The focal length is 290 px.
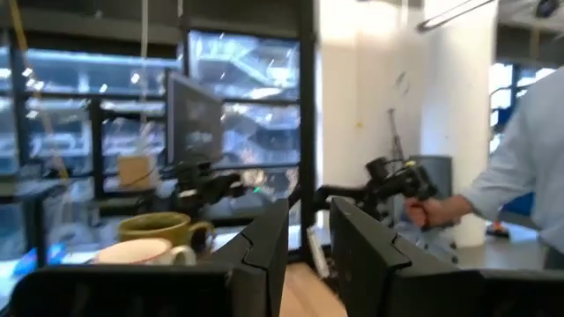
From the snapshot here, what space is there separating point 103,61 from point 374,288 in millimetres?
3666

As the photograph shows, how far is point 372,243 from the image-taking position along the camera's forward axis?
0.222ft

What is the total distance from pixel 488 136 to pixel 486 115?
8.36 inches

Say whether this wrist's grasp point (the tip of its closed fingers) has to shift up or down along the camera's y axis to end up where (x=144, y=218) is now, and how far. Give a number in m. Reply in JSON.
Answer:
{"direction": "down", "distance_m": 0.075}

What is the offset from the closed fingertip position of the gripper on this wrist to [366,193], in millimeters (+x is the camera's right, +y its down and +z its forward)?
(258, 85, 828)

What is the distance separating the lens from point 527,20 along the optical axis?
322.9 centimetres

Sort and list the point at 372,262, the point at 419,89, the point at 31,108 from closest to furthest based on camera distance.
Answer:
the point at 372,262 < the point at 31,108 < the point at 419,89

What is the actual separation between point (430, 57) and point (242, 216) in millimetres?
2769

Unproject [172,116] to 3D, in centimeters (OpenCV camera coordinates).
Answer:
(-39.7, -15.9, 100.6)

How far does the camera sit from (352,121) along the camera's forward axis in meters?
3.268

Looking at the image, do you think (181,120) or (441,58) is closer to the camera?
(181,120)

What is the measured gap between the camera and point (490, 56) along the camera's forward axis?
2.696m

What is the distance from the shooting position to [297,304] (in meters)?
0.660

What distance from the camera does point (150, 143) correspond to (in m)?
1.336

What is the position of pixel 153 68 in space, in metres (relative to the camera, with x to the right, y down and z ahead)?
(-1.422, -1.014, 3.078)

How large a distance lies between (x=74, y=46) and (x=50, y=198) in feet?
5.543

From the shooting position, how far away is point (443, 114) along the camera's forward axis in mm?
2917

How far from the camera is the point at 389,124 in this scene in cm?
331.3

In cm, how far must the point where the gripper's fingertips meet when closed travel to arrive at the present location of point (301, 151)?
76.4

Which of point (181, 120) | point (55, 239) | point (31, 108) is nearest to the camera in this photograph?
point (181, 120)

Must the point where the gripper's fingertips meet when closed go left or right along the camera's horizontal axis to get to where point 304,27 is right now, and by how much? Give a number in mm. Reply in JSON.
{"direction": "right", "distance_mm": 49}

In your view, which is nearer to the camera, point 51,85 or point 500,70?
point 51,85

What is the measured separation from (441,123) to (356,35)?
52.74 inches

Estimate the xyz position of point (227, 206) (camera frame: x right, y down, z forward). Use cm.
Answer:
(-25.9, 20.5, 130.1)

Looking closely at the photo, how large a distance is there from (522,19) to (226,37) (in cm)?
341.3

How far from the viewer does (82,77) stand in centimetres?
295.9

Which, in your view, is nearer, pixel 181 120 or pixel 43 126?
pixel 181 120
